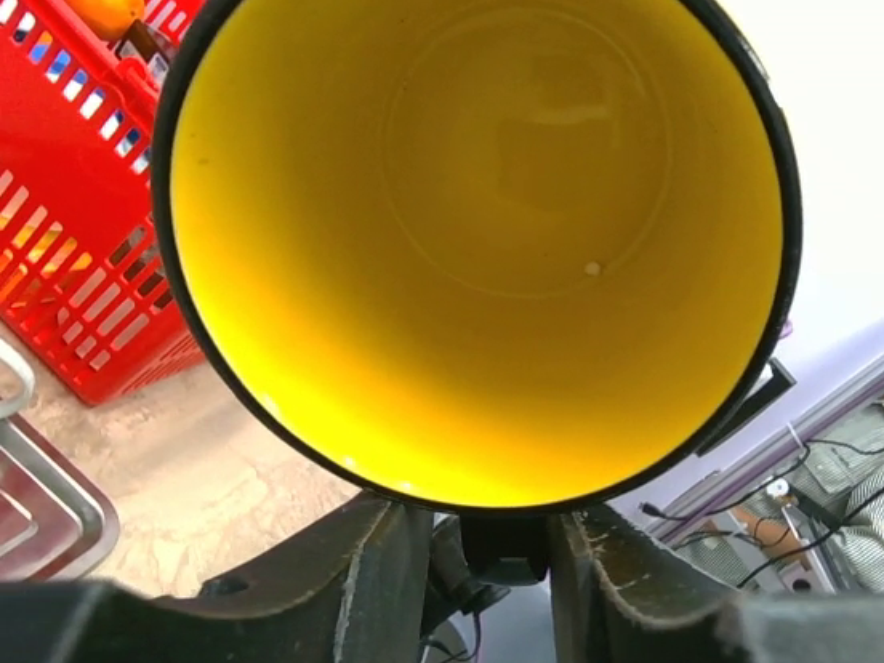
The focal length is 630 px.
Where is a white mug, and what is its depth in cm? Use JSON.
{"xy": [12, 359], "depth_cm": 39.5}
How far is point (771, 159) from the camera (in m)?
0.08
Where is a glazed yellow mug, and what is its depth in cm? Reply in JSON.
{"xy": [478, 208], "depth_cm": 14.3}
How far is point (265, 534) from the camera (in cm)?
56.5
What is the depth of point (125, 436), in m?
0.51
